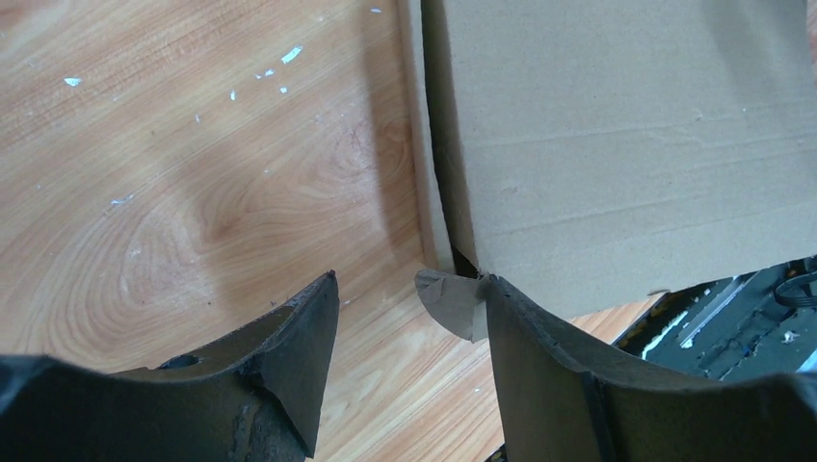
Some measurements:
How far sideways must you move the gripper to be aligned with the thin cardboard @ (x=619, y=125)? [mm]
82 mm to the right
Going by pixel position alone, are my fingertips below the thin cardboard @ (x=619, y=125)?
yes
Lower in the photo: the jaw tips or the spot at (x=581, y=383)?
the spot at (x=581, y=383)
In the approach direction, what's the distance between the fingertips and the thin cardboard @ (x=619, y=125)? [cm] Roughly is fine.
roughly 6 cm
